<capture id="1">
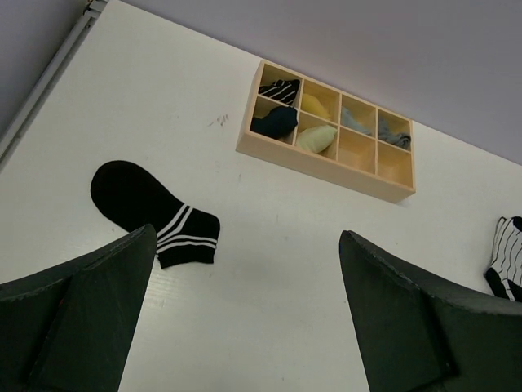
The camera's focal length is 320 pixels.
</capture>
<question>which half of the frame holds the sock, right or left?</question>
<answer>Left</answer>
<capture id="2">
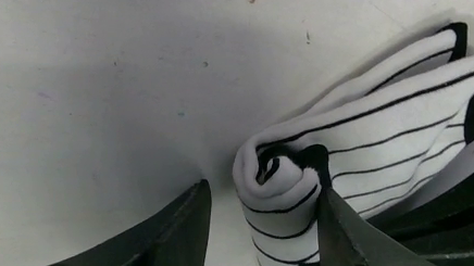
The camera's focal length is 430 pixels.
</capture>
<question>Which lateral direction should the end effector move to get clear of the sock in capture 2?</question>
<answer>Left</answer>
